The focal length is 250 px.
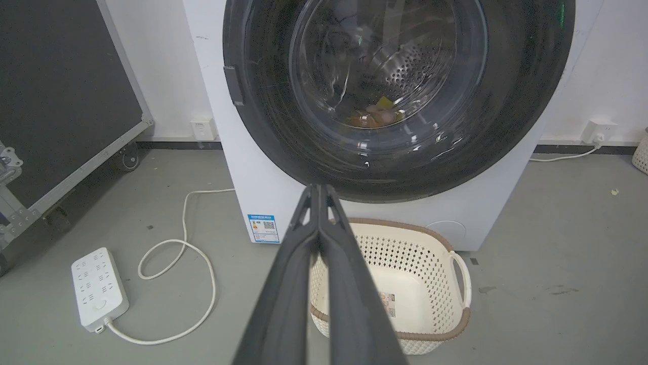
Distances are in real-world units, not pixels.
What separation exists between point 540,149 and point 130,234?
1607mm

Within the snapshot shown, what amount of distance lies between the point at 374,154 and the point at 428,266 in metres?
0.309

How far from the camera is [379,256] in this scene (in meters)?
0.632

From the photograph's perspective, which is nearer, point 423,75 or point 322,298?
point 423,75

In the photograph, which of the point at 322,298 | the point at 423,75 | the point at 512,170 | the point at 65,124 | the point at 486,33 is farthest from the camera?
the point at 65,124

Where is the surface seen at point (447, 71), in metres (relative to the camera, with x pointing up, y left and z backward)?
(0.178, -0.211, -0.414)

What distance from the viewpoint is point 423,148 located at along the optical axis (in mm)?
453

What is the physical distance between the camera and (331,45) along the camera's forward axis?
1.359 ft

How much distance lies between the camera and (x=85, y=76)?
0.809 meters

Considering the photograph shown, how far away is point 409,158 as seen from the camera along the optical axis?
0.462 meters

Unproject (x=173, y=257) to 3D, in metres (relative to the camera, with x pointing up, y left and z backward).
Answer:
(-0.234, 0.434, -0.710)

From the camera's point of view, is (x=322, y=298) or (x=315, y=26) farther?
(x=322, y=298)

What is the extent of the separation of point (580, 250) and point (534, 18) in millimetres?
709

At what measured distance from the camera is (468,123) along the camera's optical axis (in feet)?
1.348

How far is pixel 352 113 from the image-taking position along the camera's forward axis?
48.8cm

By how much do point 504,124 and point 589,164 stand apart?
999 mm

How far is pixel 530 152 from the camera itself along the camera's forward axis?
46.4cm
